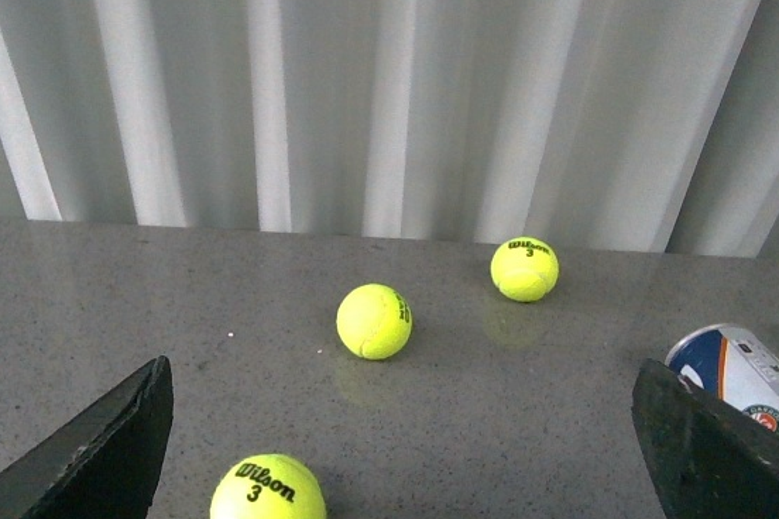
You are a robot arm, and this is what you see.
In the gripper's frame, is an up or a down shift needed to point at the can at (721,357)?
In the gripper frame, the vertical direction toward the can at (721,357) is down.
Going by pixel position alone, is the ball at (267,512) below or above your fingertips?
In the image, the ball at (267,512) is below the fingertips.
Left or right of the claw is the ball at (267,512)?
That's left.
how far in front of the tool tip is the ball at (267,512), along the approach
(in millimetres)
Close to 121 millimetres.
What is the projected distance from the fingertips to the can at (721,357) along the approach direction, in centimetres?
Approximately 19.2 centimetres.
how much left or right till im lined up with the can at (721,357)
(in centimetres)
22.3 centimetres to the right, more or less.
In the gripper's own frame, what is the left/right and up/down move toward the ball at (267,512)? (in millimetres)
You'd move 52 millimetres to the left and 203 millimetres down.
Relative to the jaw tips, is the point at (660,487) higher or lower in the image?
The point at (660,487) is lower in the image.
